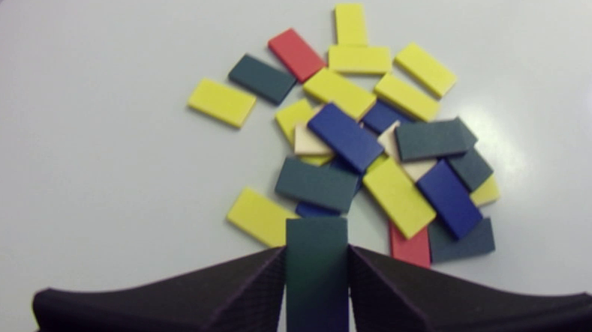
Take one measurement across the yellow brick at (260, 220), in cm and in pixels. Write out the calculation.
Physical span ≈ 2.3 cm
Edges: (251, 236), (272, 201)
Span in pixels = √((272 − 251)² + (236 − 201)²) = 41 px
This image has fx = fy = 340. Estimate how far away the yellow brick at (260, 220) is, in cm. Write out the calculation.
Distance = focal length × physical span / span in pixels = 340 × 2.3 / 41 = 19.1 cm
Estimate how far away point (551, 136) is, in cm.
20.5
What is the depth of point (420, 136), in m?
0.19
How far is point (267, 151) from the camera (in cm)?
20.3
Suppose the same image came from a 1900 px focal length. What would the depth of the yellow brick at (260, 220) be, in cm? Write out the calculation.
Distance = focal length × physical span / span in pixels = 1900 × 2.3 / 41 = 106.6 cm
